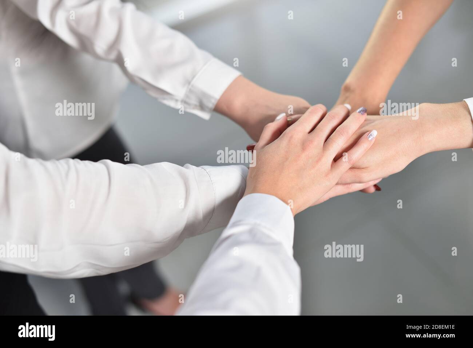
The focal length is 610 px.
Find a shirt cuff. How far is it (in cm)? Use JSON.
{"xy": [265, 218], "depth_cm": 84.9}
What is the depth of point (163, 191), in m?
0.909
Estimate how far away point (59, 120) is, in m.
1.217
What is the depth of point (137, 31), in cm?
114.2
